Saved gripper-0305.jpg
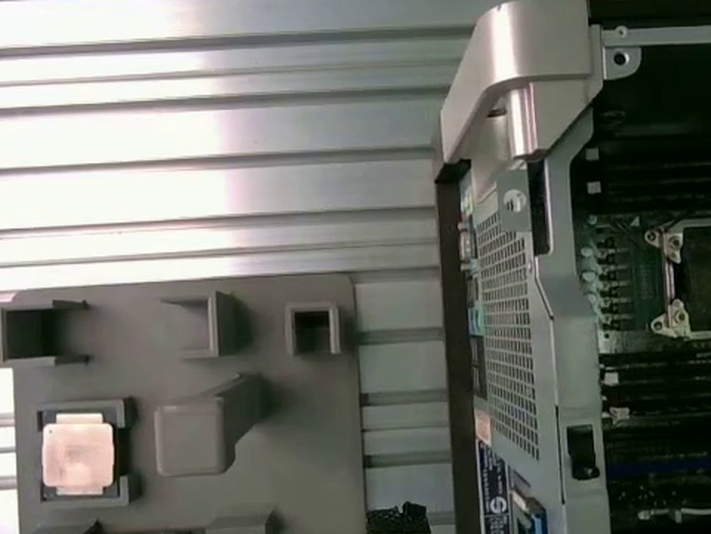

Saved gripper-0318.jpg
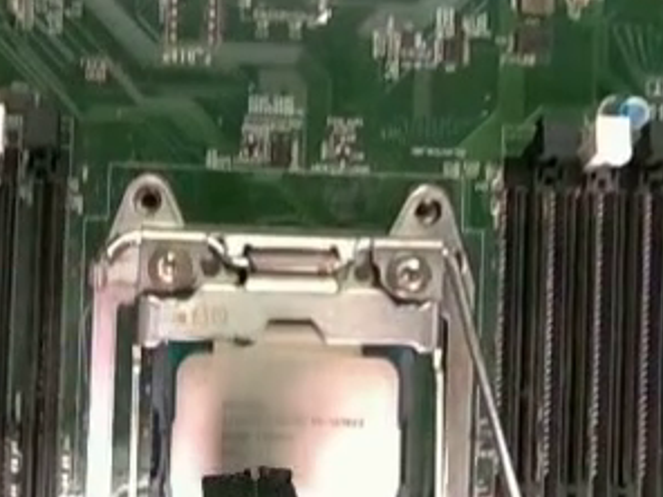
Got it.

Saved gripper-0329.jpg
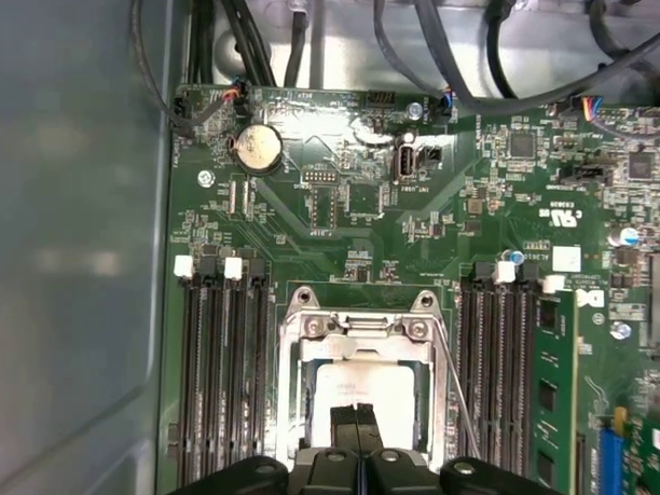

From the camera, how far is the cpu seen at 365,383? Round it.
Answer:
Approx. 18 centimetres
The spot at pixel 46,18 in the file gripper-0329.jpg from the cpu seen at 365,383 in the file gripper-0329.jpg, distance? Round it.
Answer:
Approx. 17 centimetres
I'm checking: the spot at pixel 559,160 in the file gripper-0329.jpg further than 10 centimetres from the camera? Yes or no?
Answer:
Yes
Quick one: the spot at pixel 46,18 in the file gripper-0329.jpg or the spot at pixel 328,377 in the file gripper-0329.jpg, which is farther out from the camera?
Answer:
The spot at pixel 328,377 in the file gripper-0329.jpg
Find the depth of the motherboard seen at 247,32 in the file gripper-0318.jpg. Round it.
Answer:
Approx. 17 centimetres
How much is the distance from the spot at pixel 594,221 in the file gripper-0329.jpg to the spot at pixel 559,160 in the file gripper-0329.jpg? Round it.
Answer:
Approx. 3 centimetres
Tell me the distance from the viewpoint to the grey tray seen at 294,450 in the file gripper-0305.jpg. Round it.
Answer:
Approx. 37 centimetres
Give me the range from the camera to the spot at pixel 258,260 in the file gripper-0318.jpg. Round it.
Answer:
Approx. 17 centimetres
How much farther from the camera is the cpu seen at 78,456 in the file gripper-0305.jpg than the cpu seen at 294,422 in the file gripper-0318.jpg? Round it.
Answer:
18 centimetres
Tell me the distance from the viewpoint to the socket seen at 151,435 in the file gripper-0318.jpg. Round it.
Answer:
Approx. 17 centimetres
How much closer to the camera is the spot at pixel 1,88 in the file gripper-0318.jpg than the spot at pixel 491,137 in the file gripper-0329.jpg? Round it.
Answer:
3 centimetres
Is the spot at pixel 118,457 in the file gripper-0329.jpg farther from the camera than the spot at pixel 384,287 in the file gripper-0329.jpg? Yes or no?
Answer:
No
